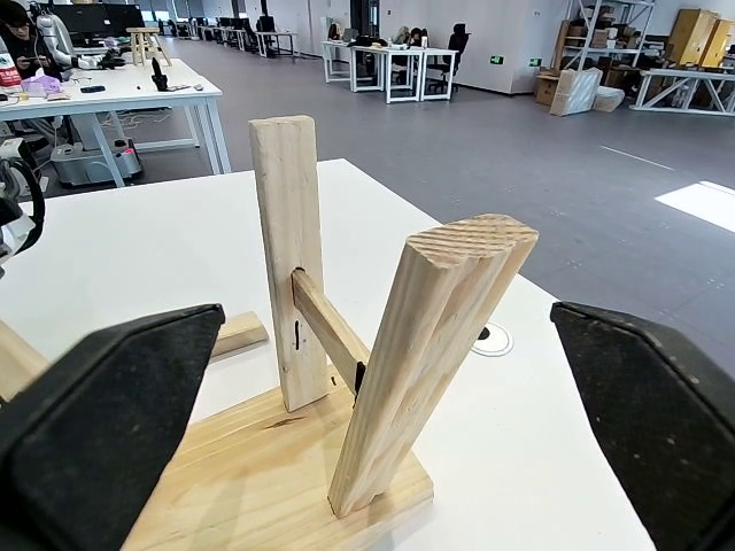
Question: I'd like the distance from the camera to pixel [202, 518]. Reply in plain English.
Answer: The depth is 22.1 cm.

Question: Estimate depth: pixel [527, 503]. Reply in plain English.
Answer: 26.3 cm from the camera.

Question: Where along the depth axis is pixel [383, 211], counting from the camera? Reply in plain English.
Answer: Looks like 66.6 cm.

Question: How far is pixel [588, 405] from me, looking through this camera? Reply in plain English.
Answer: I'd say 8.1 cm.

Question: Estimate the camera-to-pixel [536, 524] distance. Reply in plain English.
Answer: 25.2 cm.

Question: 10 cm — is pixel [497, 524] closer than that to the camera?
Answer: nope

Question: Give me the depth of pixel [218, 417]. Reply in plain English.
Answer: Close to 28.2 cm.

